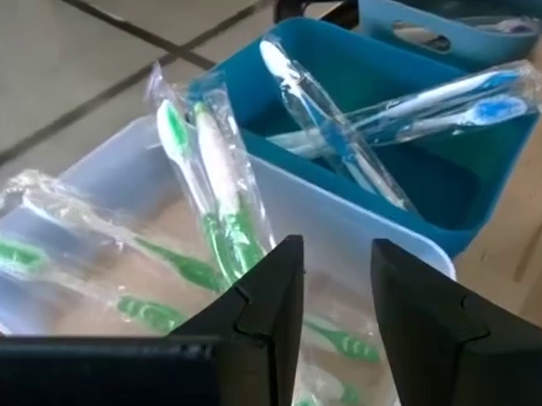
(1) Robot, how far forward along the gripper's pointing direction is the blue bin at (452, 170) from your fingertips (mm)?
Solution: Around 183mm forward.
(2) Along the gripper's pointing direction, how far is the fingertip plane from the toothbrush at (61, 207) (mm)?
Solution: Looks like 74mm.
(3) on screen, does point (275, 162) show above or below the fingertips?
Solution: In the frame, point (275, 162) is above the fingertips.
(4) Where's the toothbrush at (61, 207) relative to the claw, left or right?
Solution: The answer is left.
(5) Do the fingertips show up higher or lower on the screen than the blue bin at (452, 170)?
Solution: The fingertips are lower in the image.
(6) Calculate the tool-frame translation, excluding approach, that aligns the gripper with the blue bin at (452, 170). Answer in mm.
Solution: Move the gripper 99mm to the right and 30mm down.
